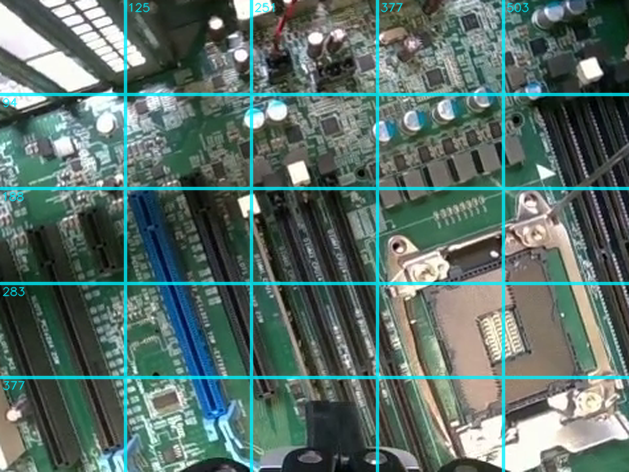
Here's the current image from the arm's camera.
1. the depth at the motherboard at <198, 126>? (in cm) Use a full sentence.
Judging by eye, the motherboard at <198, 126> is 20.2 cm from the camera.
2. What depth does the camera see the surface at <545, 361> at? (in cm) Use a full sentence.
From where the picture was taken, the surface at <545, 361> is about 21.2 cm away.
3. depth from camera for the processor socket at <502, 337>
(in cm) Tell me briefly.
The depth of the processor socket at <502, 337> is 21.2 cm.
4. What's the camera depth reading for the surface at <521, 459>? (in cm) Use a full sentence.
The picture puts the surface at <521, 459> at a depth of 20.3 cm.
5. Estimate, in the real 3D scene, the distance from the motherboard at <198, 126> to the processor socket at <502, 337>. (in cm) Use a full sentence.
The segment joining the motherboard at <198, 126> and the processor socket at <502, 337> has a length of 14.8 cm.
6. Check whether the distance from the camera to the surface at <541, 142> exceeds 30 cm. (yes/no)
No
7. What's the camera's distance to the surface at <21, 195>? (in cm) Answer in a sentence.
The camera's distance to the surface at <21, 195> comes out to 19.8 cm.
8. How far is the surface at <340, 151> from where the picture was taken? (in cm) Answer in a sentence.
The camera's distance to the surface at <340, 151> comes out to 20.6 cm.
